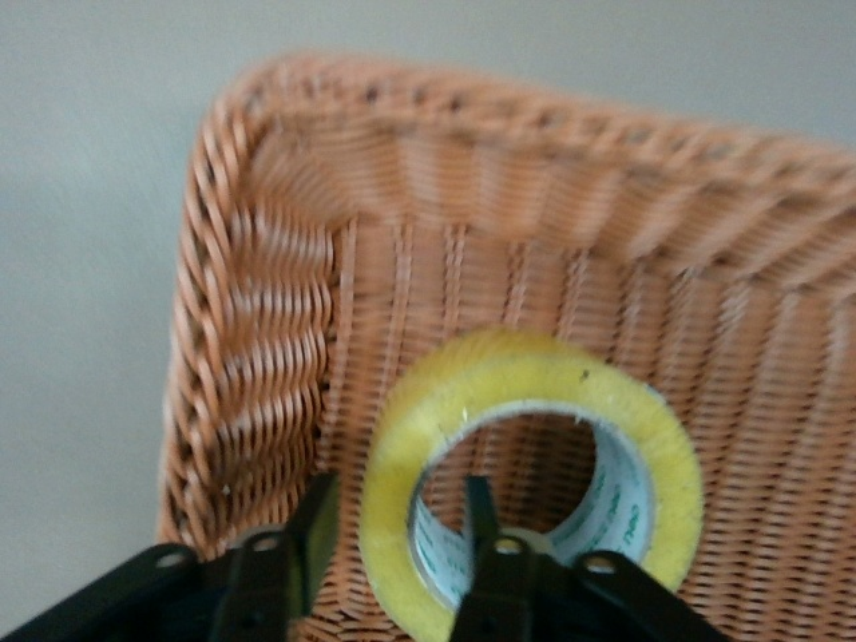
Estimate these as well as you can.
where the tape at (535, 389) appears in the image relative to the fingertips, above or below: Above
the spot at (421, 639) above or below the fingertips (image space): Below
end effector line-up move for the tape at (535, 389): Right 4.1 centimetres / up 4.4 centimetres
